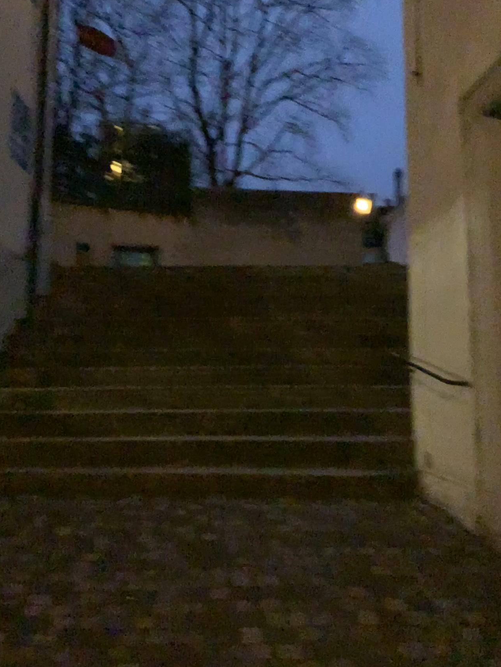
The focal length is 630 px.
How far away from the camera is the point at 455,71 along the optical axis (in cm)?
324

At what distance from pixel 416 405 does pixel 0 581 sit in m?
2.42

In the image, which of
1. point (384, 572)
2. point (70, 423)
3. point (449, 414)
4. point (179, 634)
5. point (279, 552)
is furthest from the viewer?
point (70, 423)

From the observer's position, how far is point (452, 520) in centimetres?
325

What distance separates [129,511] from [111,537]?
14.1 inches

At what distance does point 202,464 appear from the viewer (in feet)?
13.5

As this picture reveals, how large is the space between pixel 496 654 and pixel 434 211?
7.32 feet

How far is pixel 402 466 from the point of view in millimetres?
4114

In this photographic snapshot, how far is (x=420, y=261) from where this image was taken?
12.0ft

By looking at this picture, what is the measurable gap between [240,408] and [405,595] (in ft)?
8.44

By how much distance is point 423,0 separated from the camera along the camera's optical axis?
364 centimetres

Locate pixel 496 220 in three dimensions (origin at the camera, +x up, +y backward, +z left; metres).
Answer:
(0.55, -3.04, -1.20)

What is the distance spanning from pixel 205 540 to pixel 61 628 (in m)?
0.88

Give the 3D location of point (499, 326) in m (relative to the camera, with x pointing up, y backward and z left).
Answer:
(0.03, -2.98, -1.19)

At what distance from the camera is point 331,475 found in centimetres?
399

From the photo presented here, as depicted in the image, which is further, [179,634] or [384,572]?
[384,572]

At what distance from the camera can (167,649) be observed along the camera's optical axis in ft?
6.95

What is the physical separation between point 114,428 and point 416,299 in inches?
92.0

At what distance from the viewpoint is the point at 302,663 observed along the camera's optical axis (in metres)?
2.05

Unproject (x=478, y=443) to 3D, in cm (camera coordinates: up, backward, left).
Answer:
(-53, -301, -109)

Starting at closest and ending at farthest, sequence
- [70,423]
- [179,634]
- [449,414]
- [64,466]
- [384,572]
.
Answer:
[179,634] → [384,572] → [449,414] → [64,466] → [70,423]

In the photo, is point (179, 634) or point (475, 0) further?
point (475, 0)

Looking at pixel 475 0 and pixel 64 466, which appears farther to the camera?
pixel 64 466
